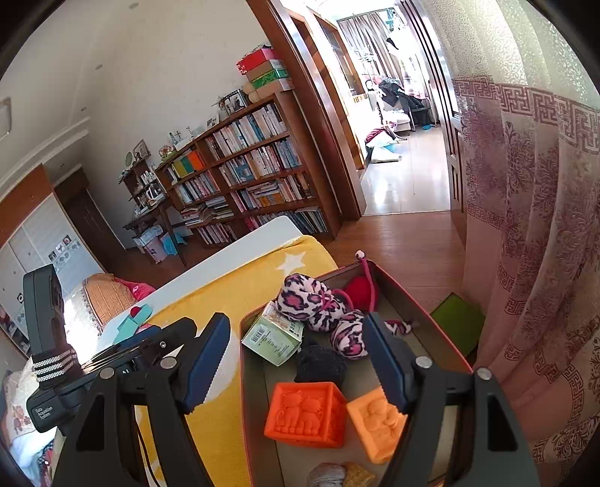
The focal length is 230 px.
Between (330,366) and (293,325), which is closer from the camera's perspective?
(330,366)

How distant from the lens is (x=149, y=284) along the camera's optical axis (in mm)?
2457

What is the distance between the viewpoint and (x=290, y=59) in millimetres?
1059

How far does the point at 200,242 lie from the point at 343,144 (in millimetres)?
2064

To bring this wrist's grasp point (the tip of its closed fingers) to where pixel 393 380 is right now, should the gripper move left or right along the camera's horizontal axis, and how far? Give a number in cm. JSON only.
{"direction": "right", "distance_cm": 3.6}

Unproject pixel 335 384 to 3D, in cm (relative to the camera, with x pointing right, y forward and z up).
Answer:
(3.3, 16.6, -10.6)

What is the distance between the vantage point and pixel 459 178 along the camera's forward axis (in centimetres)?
96.6

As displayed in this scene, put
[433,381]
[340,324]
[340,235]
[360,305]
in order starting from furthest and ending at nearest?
[340,235], [360,305], [340,324], [433,381]

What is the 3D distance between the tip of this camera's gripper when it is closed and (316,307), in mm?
111

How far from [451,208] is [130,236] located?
5091mm

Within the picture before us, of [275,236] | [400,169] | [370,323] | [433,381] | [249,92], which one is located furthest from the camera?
[400,169]

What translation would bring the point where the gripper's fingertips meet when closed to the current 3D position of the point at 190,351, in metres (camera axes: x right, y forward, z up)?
(-0.044, -0.047, -0.003)

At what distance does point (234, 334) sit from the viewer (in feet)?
1.121

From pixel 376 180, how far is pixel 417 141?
156.8 cm

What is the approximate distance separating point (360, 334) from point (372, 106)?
4290mm

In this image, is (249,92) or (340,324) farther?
(249,92)

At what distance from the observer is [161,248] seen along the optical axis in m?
2.907

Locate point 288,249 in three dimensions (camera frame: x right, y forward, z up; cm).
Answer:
(-1.2, 46.7, 1.3)

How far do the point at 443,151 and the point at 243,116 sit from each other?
2508 mm

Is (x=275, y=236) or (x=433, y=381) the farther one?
(x=275, y=236)

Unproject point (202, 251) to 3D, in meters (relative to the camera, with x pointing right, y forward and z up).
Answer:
(-1.071, 2.516, 0.048)

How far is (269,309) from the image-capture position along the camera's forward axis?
244mm

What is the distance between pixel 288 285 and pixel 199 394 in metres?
0.170

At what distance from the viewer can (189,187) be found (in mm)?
2066

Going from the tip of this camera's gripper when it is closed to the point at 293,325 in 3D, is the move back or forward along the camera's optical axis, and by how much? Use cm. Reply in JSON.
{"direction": "forward", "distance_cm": 11.5}

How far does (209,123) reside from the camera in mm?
1604

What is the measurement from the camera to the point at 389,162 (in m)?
2.565
